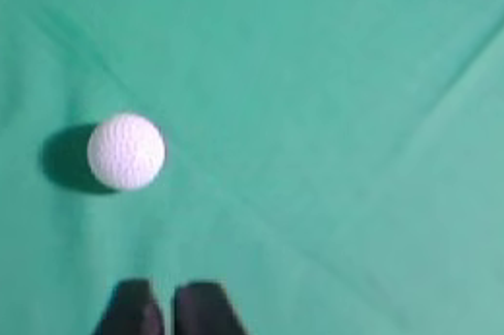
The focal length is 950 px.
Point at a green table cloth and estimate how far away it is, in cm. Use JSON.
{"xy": [446, 33], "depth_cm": 55.6}
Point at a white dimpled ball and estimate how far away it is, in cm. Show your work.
Pixel: (123, 146)
Edge pixels: (88, 152), (163, 152)
Span in pixels = 163 - 88 = 75 px
True span ~ 3.9 cm
Depth = focal length * true span / span in pixels = 950 * 3.9 / 75 = 49.4 cm
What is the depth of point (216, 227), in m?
0.506
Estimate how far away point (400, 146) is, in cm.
52.6
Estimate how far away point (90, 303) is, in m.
0.488
